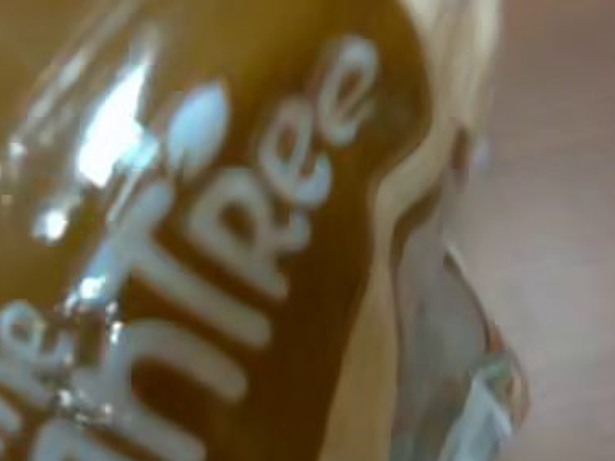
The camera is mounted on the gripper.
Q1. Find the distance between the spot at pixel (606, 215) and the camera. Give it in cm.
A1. 29.1 cm

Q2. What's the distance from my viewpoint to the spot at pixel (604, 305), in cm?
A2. 27.9 cm

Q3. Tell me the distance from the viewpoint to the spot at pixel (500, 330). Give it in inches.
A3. 11.3 in

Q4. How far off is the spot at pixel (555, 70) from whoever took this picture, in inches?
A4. 12.6 in

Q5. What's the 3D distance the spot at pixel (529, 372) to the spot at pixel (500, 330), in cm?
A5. 2.6 cm

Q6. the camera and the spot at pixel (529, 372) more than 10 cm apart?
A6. yes

